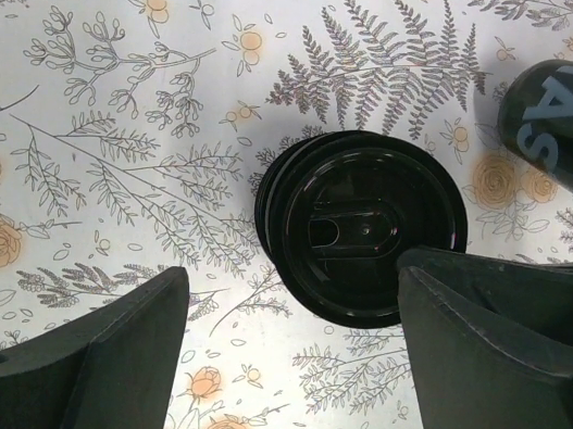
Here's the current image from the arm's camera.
Q1. depth of the spot at (x=366, y=377)
[millimetres]
A1. 312

Q2. Estimate the true distance between the spot at (x=49, y=177) and the spot at (x=239, y=73). [millimetres]
A2. 124

Q3. Which is nearer to the camera, would you say: the spot at (x=49, y=177) or the spot at (x=544, y=365)?
A3. spot at (x=544, y=365)

Q4. Out of the spot at (x=315, y=394) and the spot at (x=325, y=234), which one is the farther away?
A4. spot at (x=315, y=394)

Q5. the depth at the spot at (x=563, y=219), in millimetres?
A5. 345

Q6. I'd like the distance from the camera to the spot at (x=239, y=73). [millimetres]
A6. 283

